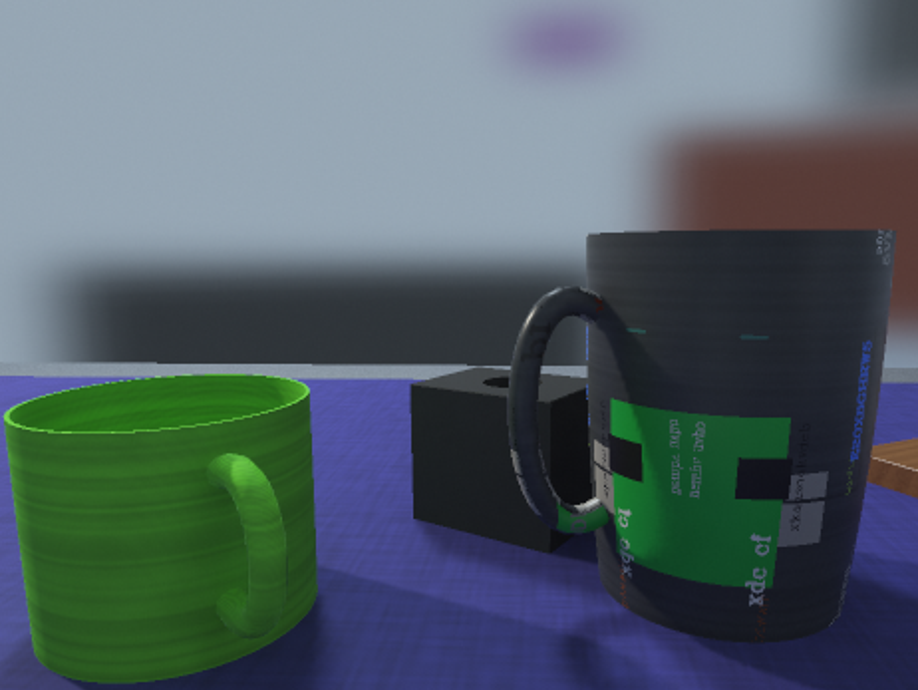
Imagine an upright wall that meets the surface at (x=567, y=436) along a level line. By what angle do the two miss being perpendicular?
approximately 90 degrees
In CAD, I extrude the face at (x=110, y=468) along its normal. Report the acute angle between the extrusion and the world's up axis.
approximately 90 degrees
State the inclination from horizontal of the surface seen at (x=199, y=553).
approximately 90 degrees
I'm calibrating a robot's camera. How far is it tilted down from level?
approximately 8 degrees
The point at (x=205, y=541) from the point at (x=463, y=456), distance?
approximately 122 mm
